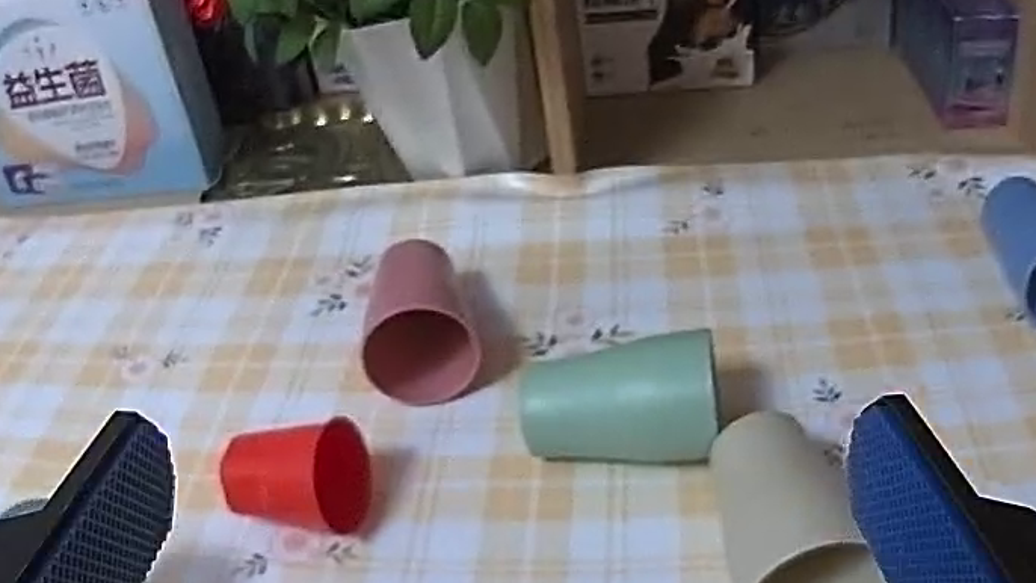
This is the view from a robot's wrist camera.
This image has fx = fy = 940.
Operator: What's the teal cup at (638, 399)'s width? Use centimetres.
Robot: 6.3 cm
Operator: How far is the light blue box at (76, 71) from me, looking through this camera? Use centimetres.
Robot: 83.5 cm
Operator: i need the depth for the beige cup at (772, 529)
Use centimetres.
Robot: 37.8 cm
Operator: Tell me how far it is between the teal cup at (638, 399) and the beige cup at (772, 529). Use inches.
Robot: 4.4 in
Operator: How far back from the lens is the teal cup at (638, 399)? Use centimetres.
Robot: 47.1 cm
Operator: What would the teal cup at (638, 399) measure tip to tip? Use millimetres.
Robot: 105 mm
